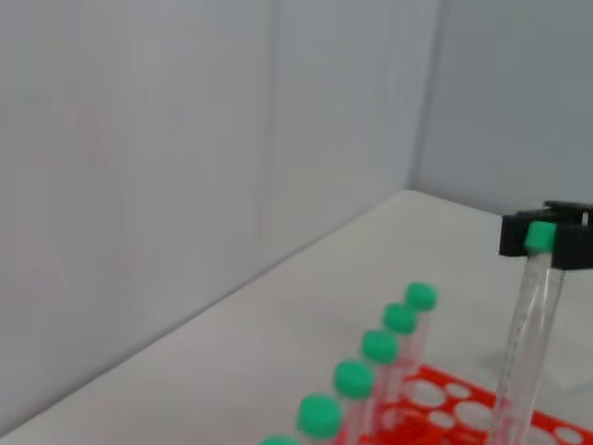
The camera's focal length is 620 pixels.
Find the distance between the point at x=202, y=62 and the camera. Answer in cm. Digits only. 45.5
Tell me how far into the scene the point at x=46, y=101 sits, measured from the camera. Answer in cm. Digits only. 35.9
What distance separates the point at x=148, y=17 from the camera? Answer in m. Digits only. 0.400
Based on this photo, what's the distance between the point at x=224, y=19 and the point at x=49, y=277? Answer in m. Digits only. 0.221
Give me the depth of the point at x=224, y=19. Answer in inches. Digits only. 18.1
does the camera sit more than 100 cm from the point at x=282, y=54 no
